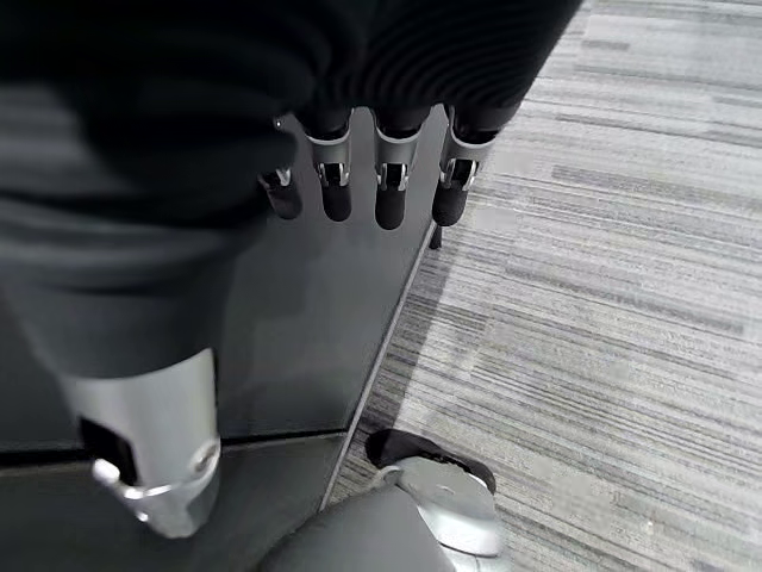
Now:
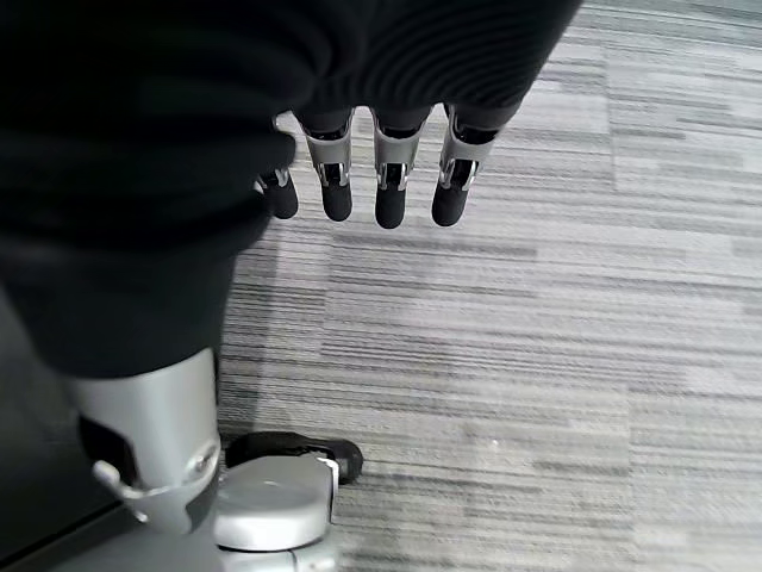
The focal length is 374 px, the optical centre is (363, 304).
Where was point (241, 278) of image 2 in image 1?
[412, 290]
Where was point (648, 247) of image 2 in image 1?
out of view
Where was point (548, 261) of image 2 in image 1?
[755, 343]
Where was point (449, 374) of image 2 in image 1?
[608, 435]
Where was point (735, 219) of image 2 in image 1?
out of view
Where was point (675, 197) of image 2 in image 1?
out of view
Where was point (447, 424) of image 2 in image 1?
[594, 486]
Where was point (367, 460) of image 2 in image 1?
[497, 492]
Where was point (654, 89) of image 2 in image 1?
out of view
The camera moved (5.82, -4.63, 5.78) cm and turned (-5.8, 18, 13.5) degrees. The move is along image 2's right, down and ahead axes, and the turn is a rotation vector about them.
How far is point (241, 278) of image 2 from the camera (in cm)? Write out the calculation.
Match in image 1: (412, 290)
Lens distortion: small
Corrected for the turn = (412, 290) rotated by (5.8, -18, -13.5) degrees = (285, 254)
Disparity in x = 285 - 241 = 44 px
Pixels from centre = 285 - 363 = -78 px
Depth = (focal length * move right - pixels from centre * move ahead) / disparity = (374 * 5.82 - (-78) * 5.78) / 44 = (2176.68 - (-450.84)) / 44 = 2627.52 / 44 = 59.7 cm
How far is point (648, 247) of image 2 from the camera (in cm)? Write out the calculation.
Match in image 1: out of view, so can't triangulate
Depth by eye: about 60.8 cm
